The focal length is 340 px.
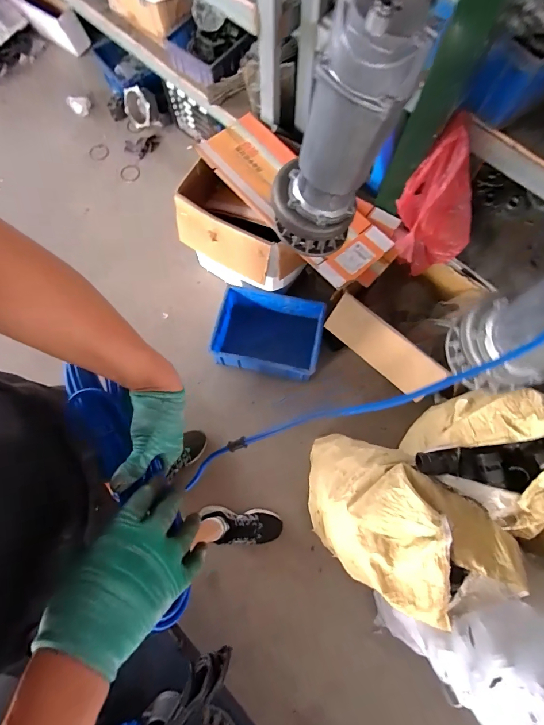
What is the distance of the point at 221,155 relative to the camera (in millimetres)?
1182

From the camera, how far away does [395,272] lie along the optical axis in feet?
4.002

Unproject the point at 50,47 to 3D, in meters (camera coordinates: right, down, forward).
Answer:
(-1.231, -1.756, 1.917)

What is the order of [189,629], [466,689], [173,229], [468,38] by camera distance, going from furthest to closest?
[173,229] > [189,629] > [466,689] > [468,38]

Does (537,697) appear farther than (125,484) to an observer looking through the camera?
Yes

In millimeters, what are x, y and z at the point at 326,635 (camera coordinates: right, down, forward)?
(190, 945, 1190)

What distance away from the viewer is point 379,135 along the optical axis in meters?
0.483

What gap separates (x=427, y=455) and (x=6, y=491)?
2.967 feet

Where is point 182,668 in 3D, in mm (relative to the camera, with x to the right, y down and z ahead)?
(-237, 809, 908)

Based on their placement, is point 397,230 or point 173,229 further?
point 173,229

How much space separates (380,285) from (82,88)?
6.195ft

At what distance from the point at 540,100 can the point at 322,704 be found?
1735mm

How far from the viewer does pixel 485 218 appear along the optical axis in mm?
1145

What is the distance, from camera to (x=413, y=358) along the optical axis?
3.783 ft

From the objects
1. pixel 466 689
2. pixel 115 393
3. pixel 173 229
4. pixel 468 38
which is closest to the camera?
pixel 115 393

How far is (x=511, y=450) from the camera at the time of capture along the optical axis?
87.9 cm

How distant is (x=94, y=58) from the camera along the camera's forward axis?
179.1 centimetres

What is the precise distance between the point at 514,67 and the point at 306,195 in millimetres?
496

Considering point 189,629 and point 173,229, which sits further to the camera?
point 173,229

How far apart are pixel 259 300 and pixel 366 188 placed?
53.7 cm

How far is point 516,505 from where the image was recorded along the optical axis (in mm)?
843

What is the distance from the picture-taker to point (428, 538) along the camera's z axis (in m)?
0.753

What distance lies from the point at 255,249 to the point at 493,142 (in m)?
0.661
